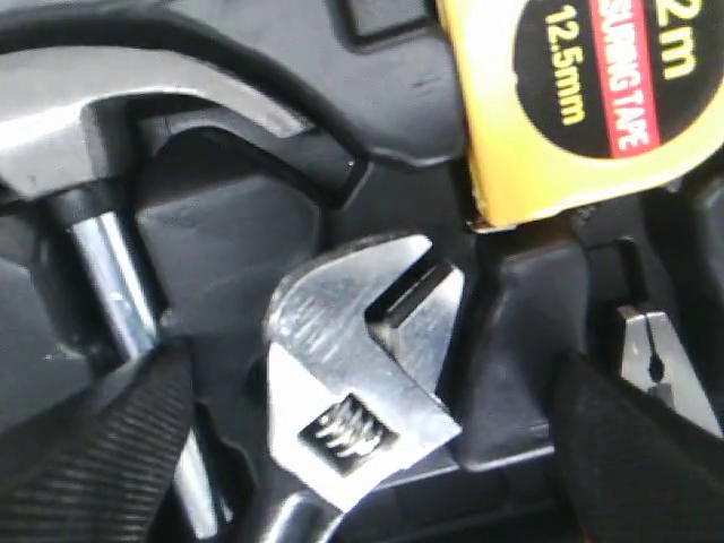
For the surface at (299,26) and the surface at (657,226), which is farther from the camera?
surface at (657,226)

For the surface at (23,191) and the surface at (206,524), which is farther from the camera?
surface at (206,524)

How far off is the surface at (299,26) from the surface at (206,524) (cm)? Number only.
10.6

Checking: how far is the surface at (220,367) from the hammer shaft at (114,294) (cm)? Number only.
2.6

